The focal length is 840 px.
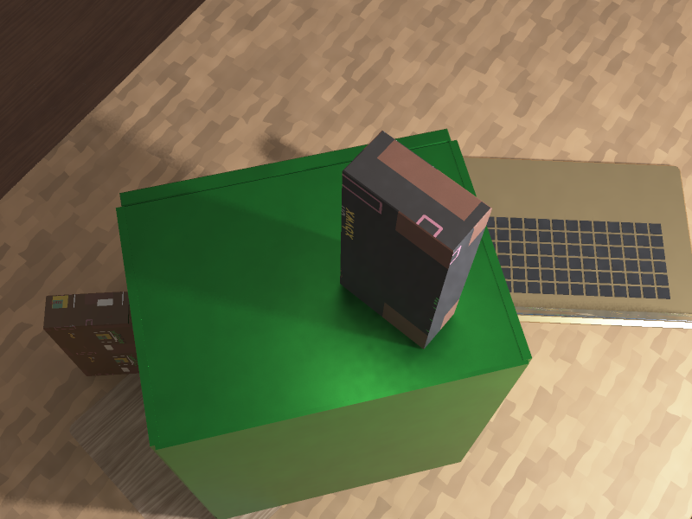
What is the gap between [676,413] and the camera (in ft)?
3.480

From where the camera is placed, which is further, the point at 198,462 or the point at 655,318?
the point at 655,318

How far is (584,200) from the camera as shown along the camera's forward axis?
1.172 meters

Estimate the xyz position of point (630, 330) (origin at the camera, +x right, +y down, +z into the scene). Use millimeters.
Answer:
(372, 93, 1106)

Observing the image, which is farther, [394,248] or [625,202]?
[625,202]

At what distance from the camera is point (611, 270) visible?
1128 millimetres

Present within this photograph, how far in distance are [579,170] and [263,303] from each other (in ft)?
2.162

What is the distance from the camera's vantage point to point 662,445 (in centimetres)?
104.3

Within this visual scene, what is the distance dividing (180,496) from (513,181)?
609 mm

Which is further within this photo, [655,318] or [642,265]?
[642,265]

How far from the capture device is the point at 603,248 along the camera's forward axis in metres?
1.140

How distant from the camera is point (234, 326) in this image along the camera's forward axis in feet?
2.235

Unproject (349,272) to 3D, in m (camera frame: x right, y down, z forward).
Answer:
(0.003, 0.010, 0.661)

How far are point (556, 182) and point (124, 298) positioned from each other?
61.5cm

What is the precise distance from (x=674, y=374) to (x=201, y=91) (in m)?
0.769

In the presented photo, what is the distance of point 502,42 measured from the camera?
1299 mm

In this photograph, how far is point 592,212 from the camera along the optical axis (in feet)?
3.818
